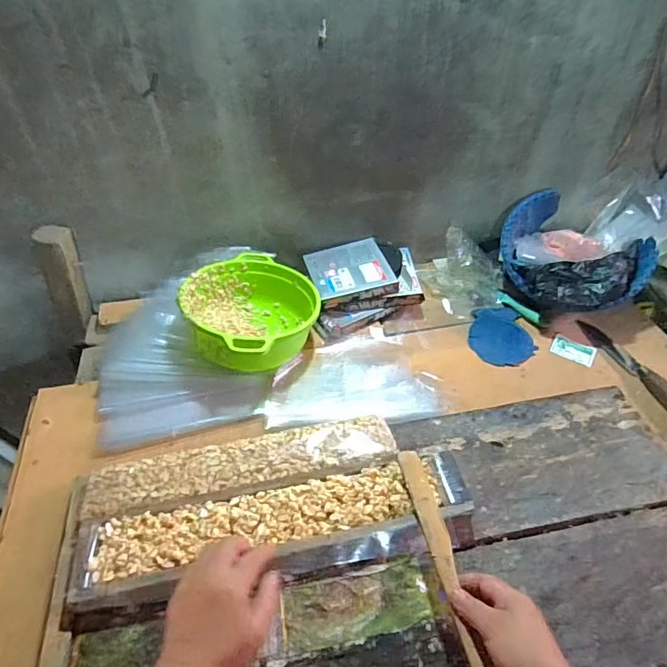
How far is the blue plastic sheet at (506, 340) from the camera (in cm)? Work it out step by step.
Edge pixels: (467, 342), (534, 342)
Real span ~ 11.4 cm
Apparent span = 534 - 467 = 67 px
Focal length ~ 470 px
Distance = focal length * real span / apparent span = 470 * 11.4 / 67 = 80.0 cm
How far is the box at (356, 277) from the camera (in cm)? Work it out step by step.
Edge pixels: (312, 282), (388, 262)
Real span ~ 13.9 cm
Apparent span = sqrt((388 - 312)**2 + (282 - 262)**2) = 79 px
Distance = focal length * real span / apparent span = 470 * 13.9 / 79 = 82.7 cm
